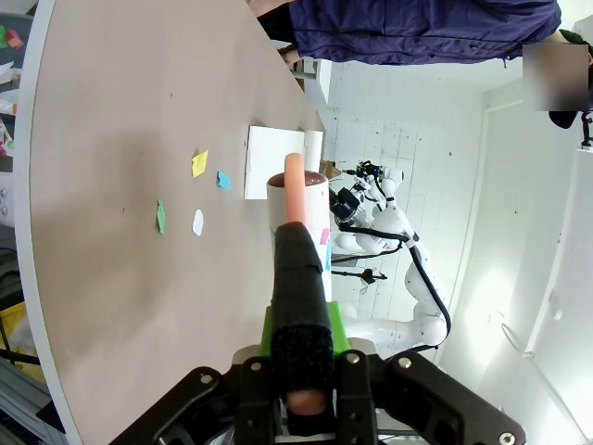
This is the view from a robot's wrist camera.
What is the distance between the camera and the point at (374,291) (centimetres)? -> roughly 409.9 centimeters
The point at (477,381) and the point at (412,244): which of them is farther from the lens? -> the point at (477,381)
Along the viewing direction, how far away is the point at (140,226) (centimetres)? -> roughly 21.6 centimeters
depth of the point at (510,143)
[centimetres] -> roughly 302.4 centimeters
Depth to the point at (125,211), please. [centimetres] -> roughly 19.5 centimeters
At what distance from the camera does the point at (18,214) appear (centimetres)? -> roughly 11.3 centimeters
